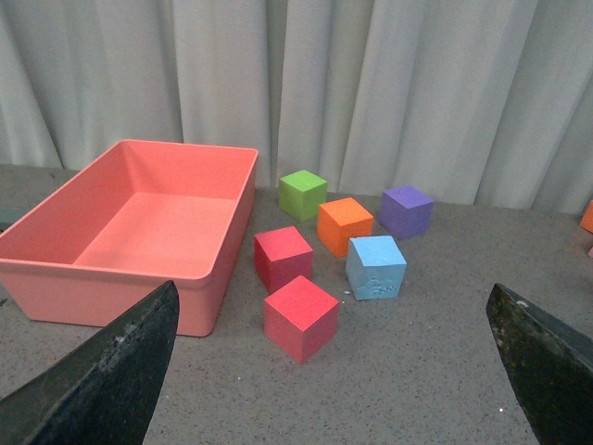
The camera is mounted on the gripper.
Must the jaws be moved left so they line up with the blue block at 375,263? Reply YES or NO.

NO

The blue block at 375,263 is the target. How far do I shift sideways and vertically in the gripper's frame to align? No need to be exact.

4 in right, then 8 in down

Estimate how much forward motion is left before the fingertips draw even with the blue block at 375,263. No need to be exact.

12 in

